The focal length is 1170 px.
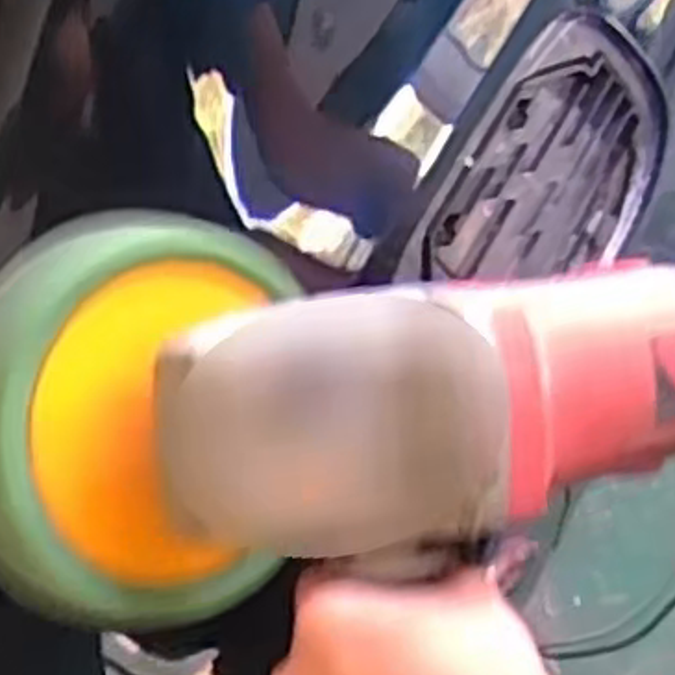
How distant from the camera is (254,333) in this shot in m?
0.377

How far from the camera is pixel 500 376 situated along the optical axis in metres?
0.394

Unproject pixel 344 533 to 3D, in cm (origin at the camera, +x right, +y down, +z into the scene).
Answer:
(0.3, 6.5, 39.6)

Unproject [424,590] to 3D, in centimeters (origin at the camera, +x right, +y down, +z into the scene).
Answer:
(2.9, 8.4, 39.4)

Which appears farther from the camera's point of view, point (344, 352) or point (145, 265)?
point (145, 265)

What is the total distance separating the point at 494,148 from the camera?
61.7 centimetres

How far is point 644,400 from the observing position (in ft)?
1.467

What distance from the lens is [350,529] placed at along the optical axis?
39.6 centimetres

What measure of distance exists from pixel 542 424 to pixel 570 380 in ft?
0.084

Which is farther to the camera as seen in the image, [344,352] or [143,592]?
[143,592]

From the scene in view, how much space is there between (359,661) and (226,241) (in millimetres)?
180

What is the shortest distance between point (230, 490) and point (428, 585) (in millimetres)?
74

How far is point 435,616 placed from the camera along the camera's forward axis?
38.9cm

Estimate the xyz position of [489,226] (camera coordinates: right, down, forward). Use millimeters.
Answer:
(81, -59, 616)

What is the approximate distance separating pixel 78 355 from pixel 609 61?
38.3 centimetres

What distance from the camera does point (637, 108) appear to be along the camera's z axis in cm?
68.2

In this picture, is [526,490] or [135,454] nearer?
[526,490]

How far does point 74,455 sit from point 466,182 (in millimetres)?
268

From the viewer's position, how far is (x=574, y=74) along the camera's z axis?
0.652 meters

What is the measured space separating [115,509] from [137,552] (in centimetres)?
1.8

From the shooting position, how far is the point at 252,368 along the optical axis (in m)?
0.378
